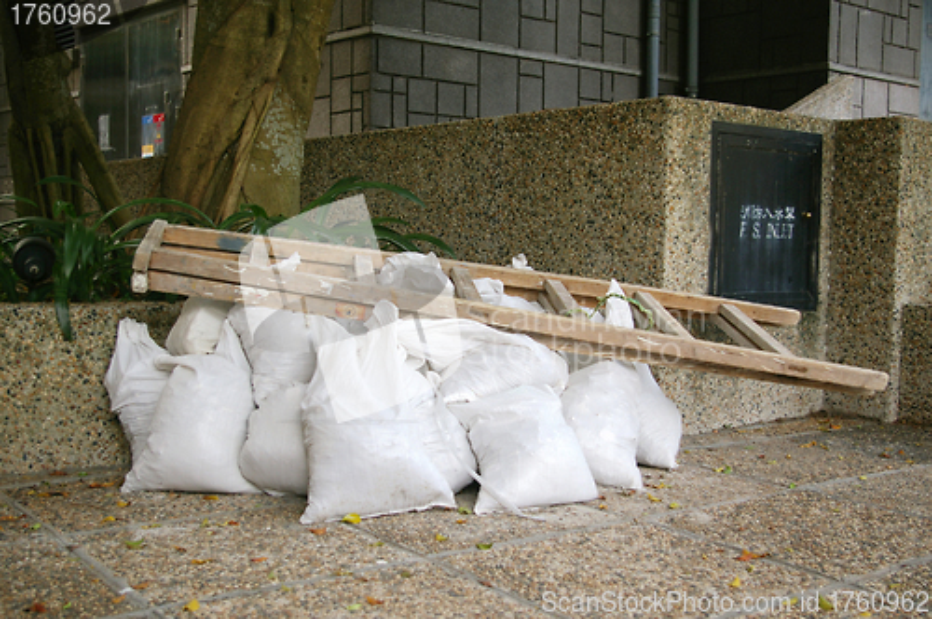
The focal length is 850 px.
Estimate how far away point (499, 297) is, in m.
3.611
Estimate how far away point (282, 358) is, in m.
3.086
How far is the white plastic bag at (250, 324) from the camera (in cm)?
316.2
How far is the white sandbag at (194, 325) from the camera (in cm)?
322.9
